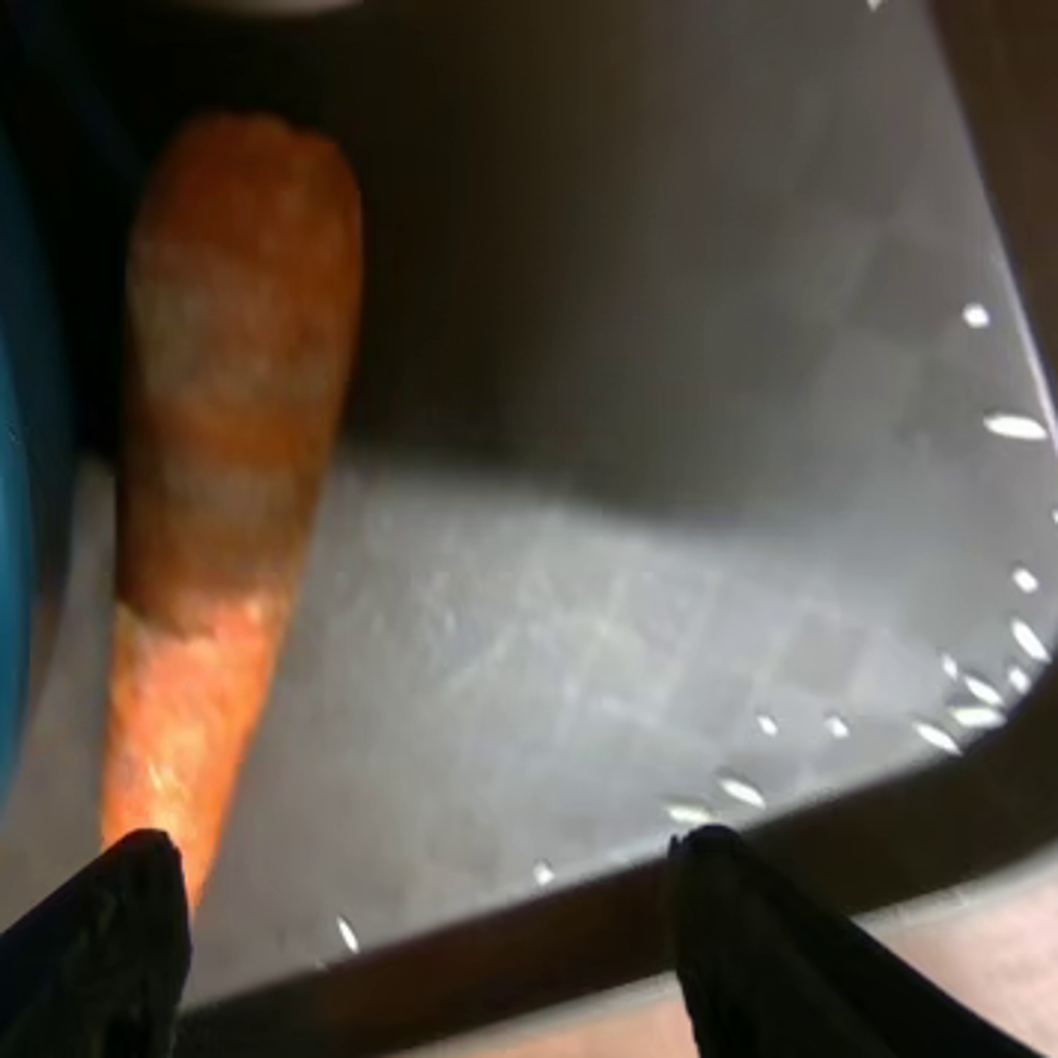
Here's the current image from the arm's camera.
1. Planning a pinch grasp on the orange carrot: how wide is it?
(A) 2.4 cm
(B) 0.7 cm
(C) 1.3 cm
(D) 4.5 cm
A
